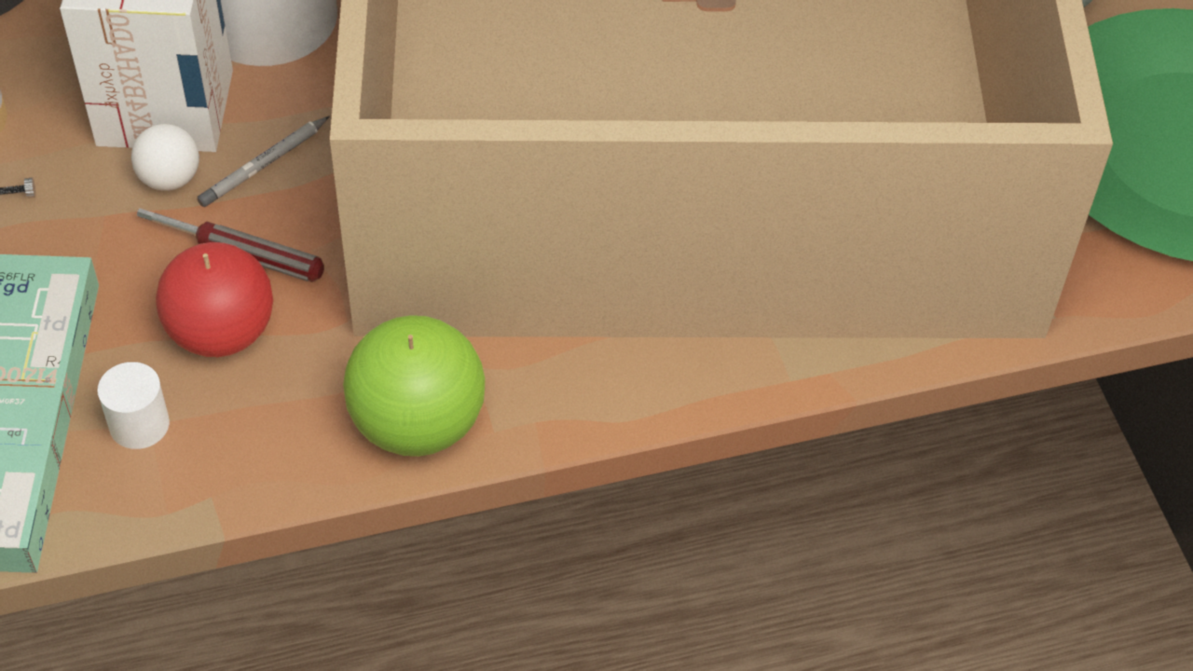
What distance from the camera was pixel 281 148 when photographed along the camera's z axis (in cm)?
124.4

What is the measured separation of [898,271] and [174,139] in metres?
0.43

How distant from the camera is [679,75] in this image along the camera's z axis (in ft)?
4.25

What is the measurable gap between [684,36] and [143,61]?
0.35 m

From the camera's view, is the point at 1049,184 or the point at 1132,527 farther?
the point at 1132,527

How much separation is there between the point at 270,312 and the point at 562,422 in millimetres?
175

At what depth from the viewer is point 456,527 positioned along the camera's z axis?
2.10m

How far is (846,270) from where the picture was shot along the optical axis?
1.13 m

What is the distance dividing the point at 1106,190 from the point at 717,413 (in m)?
0.29

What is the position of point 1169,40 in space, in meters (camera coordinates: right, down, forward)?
(0.368, -0.190, 1.311)

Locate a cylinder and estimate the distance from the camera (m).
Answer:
(133, 405), 1.096 m

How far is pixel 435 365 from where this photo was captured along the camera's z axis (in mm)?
1077

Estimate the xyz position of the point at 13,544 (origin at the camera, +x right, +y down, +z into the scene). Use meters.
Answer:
(-0.301, 0.108, 1.054)

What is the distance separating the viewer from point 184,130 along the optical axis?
121.8 cm

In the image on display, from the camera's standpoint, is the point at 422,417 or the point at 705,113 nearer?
the point at 422,417

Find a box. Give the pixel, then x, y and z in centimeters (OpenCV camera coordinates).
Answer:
(150, 66), at (-26.0, -15.7, 119.1)

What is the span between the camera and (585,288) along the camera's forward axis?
1138 millimetres

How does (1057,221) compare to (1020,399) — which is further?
(1020,399)

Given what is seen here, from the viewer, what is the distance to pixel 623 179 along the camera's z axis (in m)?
1.06
